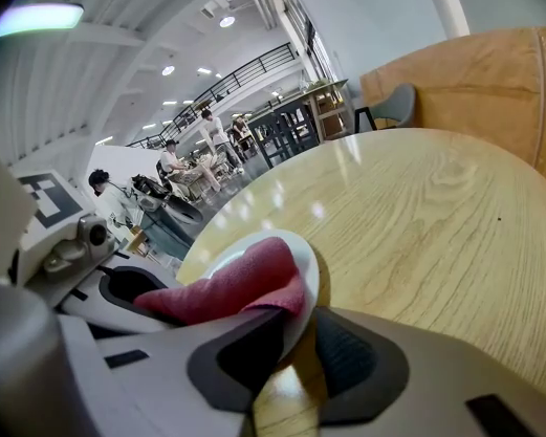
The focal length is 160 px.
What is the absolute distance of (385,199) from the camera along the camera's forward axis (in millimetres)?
153

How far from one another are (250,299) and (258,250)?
3.9 cm

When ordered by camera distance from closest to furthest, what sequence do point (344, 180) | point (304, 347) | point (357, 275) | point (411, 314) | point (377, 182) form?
1. point (411, 314)
2. point (304, 347)
3. point (357, 275)
4. point (377, 182)
5. point (344, 180)

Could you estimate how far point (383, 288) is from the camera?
90mm

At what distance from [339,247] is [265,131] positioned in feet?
8.65

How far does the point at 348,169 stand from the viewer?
247mm

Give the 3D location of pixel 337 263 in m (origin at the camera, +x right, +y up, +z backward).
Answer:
(0.057, -0.040, -0.128)

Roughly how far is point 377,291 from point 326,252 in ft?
0.20

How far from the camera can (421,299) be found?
0.07 metres

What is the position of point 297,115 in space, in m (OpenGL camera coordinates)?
(0.318, 1.555, -2.146)

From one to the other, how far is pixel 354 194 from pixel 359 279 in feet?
0.40

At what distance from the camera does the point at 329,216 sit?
181 mm

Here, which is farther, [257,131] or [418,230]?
[257,131]

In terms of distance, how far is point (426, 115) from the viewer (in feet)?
1.94

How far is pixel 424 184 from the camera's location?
133 millimetres

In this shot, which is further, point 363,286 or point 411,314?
point 363,286

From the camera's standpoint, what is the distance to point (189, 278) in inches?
9.44

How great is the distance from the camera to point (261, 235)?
203 millimetres

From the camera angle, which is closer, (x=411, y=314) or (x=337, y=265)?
(x=411, y=314)

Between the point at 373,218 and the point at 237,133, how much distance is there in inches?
165.54

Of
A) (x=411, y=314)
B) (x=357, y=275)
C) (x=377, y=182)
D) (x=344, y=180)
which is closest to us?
(x=411, y=314)

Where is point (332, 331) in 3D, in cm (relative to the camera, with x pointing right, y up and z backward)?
(3.1, -6.3, -7.1)

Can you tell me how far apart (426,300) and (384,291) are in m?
0.03
